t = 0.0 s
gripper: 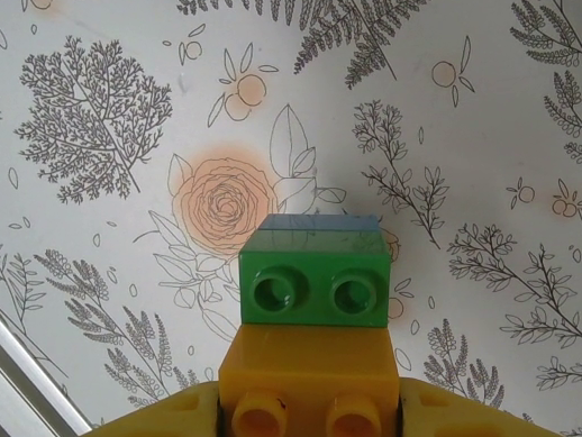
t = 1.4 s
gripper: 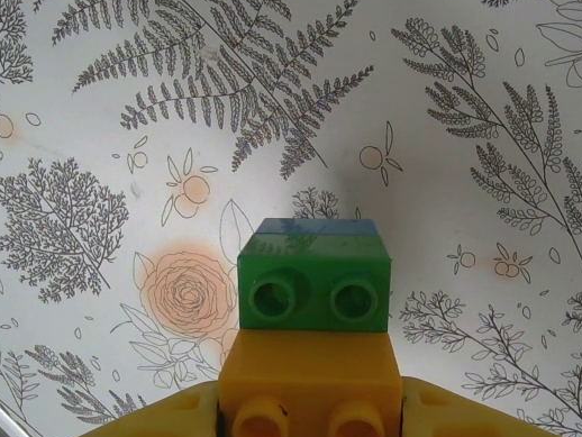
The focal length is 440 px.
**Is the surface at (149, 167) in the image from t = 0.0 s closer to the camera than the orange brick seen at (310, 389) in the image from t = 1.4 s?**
Nope

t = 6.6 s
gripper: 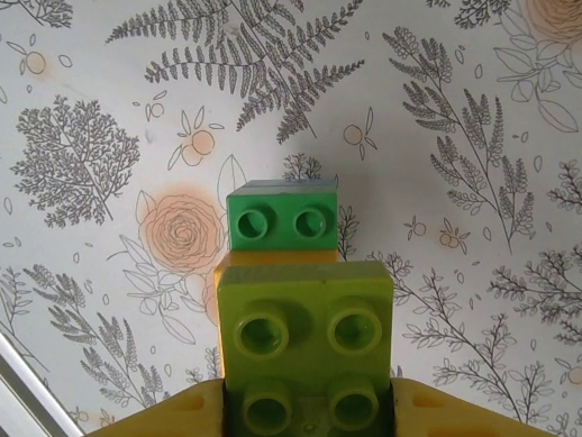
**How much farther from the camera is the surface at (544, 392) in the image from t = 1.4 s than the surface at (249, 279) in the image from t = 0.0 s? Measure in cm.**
7.5

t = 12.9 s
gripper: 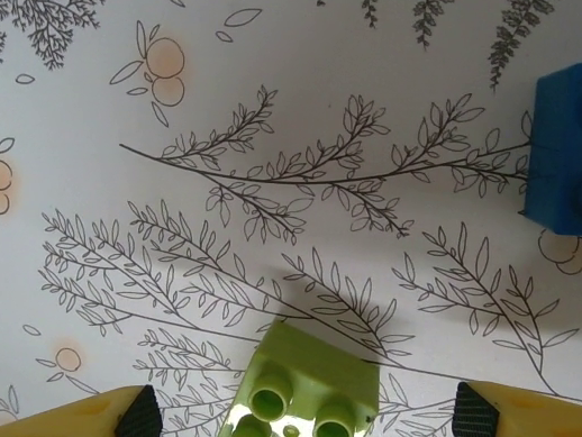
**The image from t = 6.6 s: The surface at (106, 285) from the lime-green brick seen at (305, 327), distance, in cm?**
16.9

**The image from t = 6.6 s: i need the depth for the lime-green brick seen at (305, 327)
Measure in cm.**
7.8

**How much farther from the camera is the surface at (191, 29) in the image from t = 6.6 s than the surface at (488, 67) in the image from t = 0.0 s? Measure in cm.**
4.2

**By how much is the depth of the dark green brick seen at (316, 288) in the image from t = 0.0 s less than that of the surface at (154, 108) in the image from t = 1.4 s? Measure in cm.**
7.6

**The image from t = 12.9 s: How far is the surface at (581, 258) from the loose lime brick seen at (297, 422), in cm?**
7.7

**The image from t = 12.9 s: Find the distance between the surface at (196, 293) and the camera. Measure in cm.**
12.2

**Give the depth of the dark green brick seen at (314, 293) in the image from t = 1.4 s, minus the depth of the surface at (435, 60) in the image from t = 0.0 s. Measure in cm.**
-6.0

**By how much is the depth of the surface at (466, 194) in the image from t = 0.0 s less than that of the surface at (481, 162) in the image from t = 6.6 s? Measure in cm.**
3.3

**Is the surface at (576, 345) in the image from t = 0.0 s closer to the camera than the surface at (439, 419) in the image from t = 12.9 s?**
Nope

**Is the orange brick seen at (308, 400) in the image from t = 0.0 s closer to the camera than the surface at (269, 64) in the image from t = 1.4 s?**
Yep

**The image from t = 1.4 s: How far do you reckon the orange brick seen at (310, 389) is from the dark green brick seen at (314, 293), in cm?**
2.1

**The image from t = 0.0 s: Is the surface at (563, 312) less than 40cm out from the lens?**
Yep

